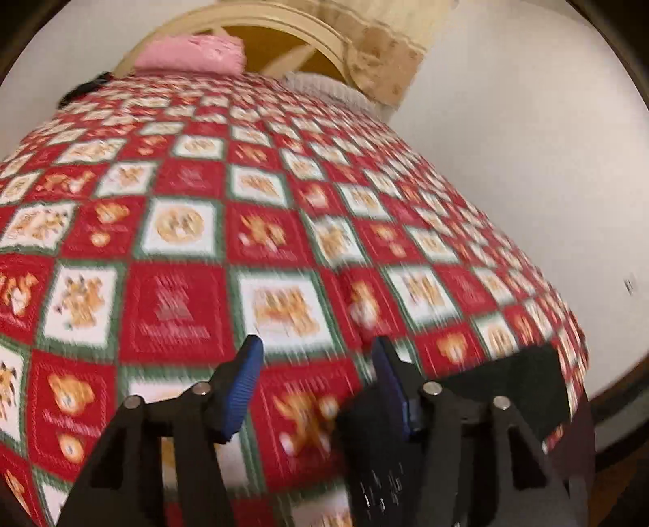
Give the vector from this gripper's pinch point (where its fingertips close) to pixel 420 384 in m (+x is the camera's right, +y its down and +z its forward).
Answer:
(0.039, 0.005, -0.050)

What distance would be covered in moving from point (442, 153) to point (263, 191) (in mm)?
1947

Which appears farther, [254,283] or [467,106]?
[467,106]

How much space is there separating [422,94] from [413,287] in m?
2.167

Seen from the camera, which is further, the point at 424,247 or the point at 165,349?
the point at 424,247

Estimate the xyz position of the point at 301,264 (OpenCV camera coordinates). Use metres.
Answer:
(-0.015, -0.014, 0.254)

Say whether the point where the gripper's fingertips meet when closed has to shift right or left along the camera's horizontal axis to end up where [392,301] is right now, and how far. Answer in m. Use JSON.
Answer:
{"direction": "right", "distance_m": 0.080}

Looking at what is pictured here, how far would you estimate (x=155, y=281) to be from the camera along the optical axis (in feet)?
0.573

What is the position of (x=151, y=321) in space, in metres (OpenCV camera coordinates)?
(-0.123, 0.032, 0.154)

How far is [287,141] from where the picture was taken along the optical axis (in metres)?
0.474

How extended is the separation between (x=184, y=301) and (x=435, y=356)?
231 mm

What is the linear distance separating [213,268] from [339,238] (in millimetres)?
161

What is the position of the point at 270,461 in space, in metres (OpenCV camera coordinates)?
(-0.030, 0.117, 0.125)

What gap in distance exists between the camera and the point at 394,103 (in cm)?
158.4

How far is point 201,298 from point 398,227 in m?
0.311

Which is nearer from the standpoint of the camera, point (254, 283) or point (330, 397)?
point (330, 397)

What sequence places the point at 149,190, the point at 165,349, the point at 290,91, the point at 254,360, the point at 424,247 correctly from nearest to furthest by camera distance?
the point at 254,360, the point at 165,349, the point at 149,190, the point at 424,247, the point at 290,91

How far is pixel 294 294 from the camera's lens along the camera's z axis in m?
0.226

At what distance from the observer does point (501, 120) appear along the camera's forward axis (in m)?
1.112

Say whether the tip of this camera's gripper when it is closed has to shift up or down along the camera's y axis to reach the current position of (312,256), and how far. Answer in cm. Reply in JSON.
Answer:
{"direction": "up", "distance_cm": 5.8}

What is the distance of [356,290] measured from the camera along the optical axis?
0.840 ft

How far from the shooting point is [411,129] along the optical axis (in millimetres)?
1813

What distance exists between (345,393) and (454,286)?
0.219 m

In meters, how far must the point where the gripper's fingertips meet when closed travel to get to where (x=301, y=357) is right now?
0.064

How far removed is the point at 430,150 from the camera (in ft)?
5.762

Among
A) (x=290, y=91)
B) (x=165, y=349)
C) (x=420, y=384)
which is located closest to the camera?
(x=420, y=384)

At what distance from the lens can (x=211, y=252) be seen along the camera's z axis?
21.7cm
